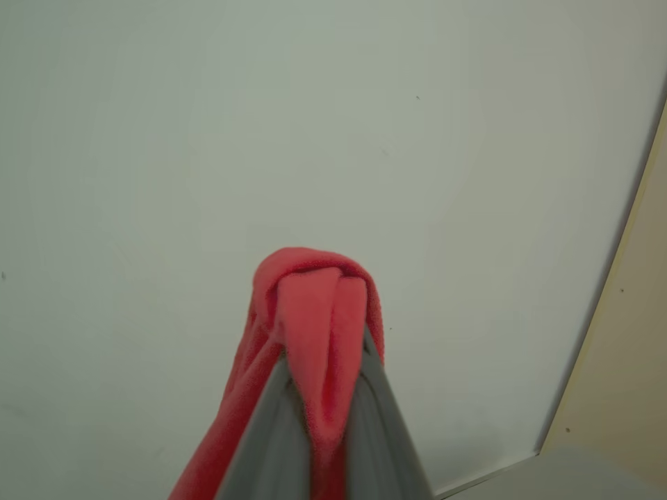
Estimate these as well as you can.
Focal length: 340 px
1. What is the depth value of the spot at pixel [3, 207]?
~318 millimetres.
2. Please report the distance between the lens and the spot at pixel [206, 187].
~385 millimetres.
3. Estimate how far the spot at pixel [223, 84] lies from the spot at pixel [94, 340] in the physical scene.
~318 millimetres.
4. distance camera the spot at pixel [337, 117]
~417 millimetres.
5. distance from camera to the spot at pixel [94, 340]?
~378 millimetres.
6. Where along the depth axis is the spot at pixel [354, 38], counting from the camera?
~405 millimetres.
